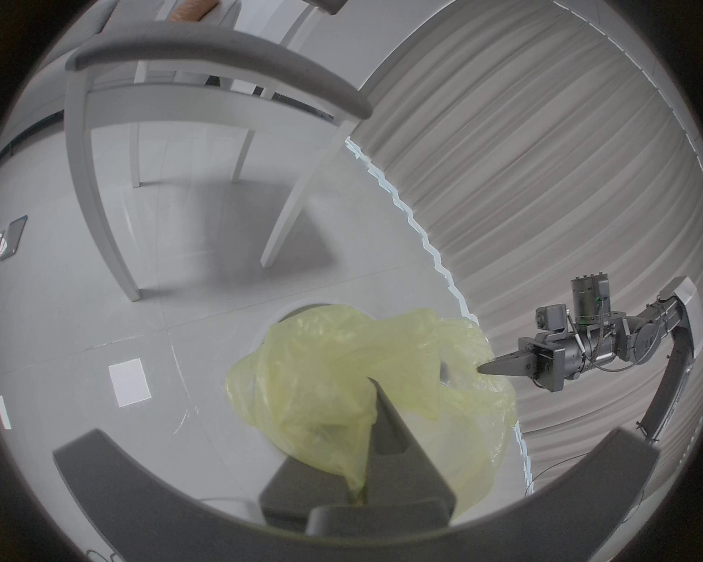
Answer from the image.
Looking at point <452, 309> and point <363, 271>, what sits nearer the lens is point <363, 271>.
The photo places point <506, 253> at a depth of 1.002 metres.
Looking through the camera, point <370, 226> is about 0.956 metres away.
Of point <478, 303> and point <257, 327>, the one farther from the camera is point <478, 303>.
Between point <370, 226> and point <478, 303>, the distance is 0.932 metres.
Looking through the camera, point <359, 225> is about 0.898 metres away.
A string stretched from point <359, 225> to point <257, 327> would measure 0.671 metres.
